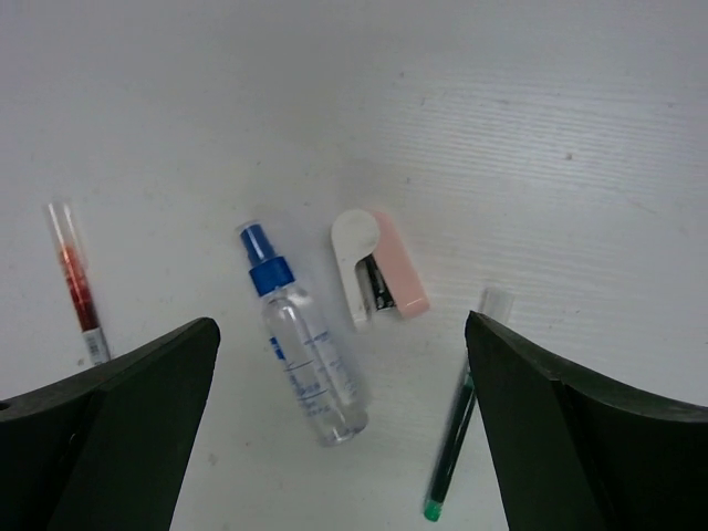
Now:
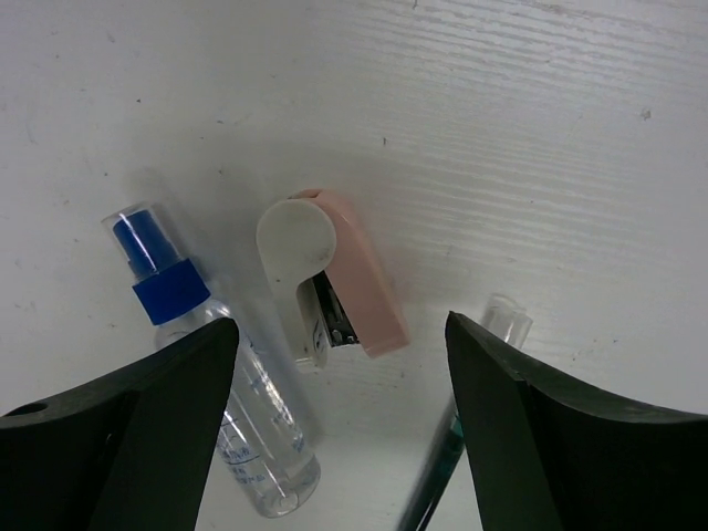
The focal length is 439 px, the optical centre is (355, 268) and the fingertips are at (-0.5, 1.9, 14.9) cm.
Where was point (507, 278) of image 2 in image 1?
[495, 266]
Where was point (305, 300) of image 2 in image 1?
[360, 276]
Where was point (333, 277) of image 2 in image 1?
[378, 258]
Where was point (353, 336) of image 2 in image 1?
[391, 301]
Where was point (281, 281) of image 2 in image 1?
[345, 260]
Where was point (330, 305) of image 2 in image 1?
[375, 282]
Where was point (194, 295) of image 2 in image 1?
[285, 278]
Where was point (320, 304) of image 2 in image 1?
[370, 279]
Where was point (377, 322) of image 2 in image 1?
[408, 290]
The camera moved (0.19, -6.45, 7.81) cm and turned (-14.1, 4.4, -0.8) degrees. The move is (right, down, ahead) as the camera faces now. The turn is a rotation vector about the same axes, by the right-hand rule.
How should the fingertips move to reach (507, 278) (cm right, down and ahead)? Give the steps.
Match in image 1: (495, 266)
Lens distortion: small
Corrected for the turn = (495, 266) rotated by (14.1, -4.4, 0.8) degrees = (463, 159)
Shift in y = 159 - 278 = -119 px
Pixels from centre = 159 - 268 = -109 px
Depth = (focal length * move down - pixels from centre * move ahead) / shift = (439 * (-6.45) - (-109) * 7.81) / (-119) = (-2831.55 - (-851.29)) / (-119) = -1980.26 / (-119) = 16.6 cm
Right of the camera = (x - centre x) * depth / focal length = (507 - 355) * 16.6 / 439 = 5.7 cm
Down from the camera = (y - centre y) * depth / focal length = (278 - 268) * 16.6 / 439 = 0.4 cm
Offset = (right, down, depth) - fingertips = (5.7, 0.4, 16.6) - (-0.5, 1.9, 14.9) = (6.2, -1.5, 1.7) cm
Would the fingertips close on that exact spot? no
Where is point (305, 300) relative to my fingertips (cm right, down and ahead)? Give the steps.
Match in image 1: (360, 276)
Lens distortion: small
Corrected for the turn = (360, 276) rotated by (14.1, -4.4, 0.8) degrees = (326, 166)
Shift in y = 166 - 300 = -134 px
Pixels from centre = 166 - 268 = -102 px
Depth = (focal length * move down - pixels from centre * move ahead) / shift = (439 * (-6.45) - (-102) * 7.81) / (-134) = (-2831.55 - (-796.62)) / (-134) = -2034.93 / (-134) = 15.2 cm
Right of the camera = (x - centre x) * depth / focal length = (305 - 355) * 15.2 / 439 = -1.7 cm
Down from the camera = (y - centre y) * depth / focal length = (300 - 268) * 15.2 / 439 = 1.1 cm
Offset = (right, down, depth) - fingertips = (-1.7, 1.1, 15.2) - (-0.5, 1.9, 14.9) = (-1.2, -0.8, 0.3) cm
Would the fingertips close on that exact spot? maybe
